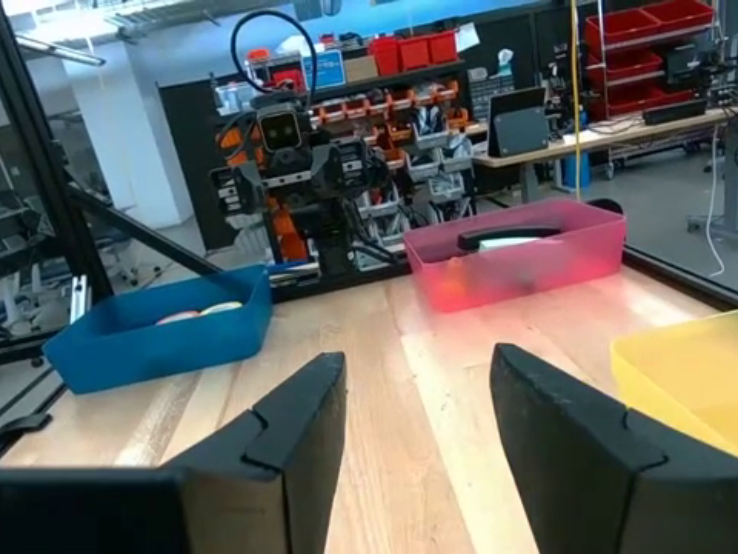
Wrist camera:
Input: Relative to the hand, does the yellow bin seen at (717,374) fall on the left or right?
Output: Right, as far as I can tell.
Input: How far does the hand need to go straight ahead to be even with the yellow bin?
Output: Around 20.9cm forward.
